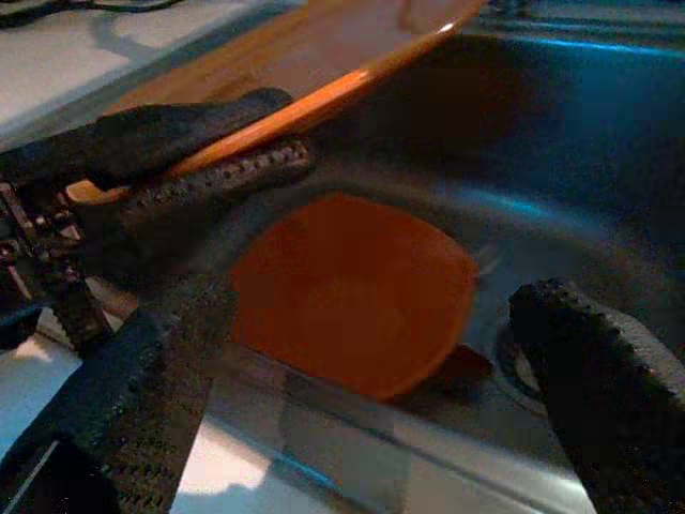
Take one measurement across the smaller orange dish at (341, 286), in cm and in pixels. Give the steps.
True size ≈ 19.8 cm
Endpoints: (247, 251), (462, 332)
Apparent size = √((462 − 247)² + (332 − 251)²) = 230 px
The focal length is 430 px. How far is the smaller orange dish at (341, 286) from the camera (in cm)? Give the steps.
Depth = focal length × true size ÷ apparent size = 430 × 19.8 ÷ 230 = 37.0 cm
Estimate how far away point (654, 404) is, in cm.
6.2
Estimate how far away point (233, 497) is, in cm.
12.7
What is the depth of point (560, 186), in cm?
41.8
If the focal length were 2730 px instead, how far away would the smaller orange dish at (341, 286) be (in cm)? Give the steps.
Depth = focal length × true size ÷ apparent size = 2730 × 19.8 ÷ 230 = 235.0 cm
